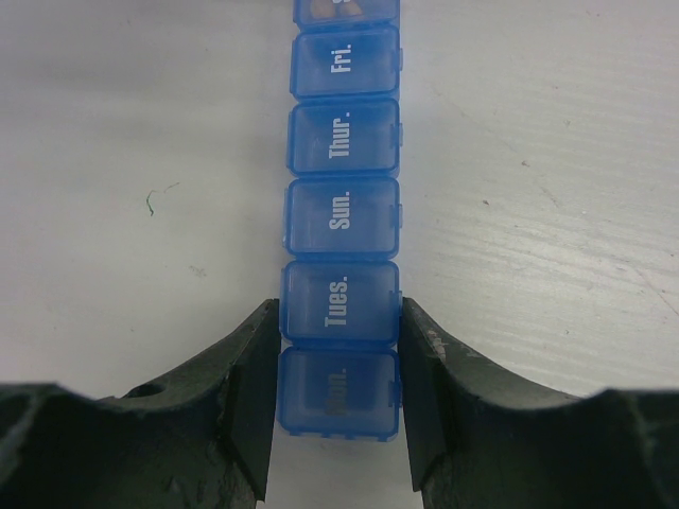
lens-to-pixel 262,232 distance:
16.8 centimetres
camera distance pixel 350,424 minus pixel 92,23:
-6.6 centimetres
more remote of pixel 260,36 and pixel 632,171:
pixel 260,36
